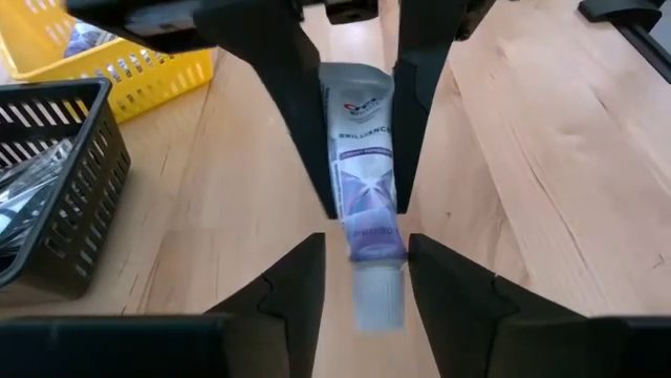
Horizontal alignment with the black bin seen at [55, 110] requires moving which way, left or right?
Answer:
left
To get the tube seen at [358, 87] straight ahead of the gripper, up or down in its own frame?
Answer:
up
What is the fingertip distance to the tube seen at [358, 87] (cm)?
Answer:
6 cm
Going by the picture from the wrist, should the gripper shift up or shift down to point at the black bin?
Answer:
up
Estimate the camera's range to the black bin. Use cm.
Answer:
18 cm
